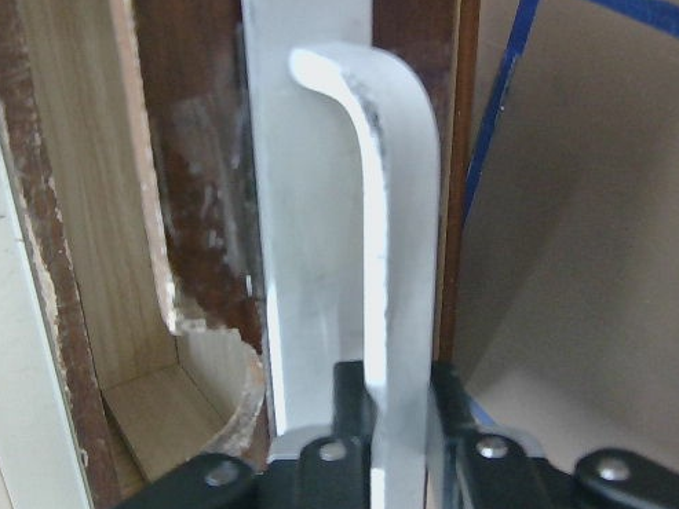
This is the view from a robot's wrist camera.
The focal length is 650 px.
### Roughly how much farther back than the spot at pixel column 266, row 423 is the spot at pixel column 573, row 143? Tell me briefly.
The spot at pixel column 573, row 143 is 10.8 cm farther back.

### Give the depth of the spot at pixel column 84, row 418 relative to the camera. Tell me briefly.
Approximately 25.2 cm.

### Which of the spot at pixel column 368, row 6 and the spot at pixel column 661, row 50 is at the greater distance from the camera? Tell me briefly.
The spot at pixel column 661, row 50 is more distant.

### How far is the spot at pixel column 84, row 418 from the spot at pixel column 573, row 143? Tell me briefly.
Approximately 22.8 cm.

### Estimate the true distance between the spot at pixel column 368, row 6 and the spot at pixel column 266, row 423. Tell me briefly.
About 10.2 cm, straight-line.

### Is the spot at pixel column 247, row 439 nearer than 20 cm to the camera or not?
Yep

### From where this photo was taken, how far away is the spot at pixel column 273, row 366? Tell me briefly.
It's roughly 15.5 cm from the lens.

